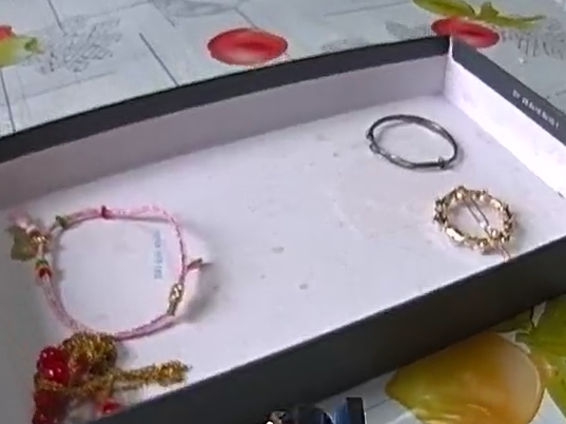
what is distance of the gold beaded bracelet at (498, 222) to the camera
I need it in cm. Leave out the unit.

30.3

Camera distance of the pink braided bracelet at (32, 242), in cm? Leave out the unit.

27.2

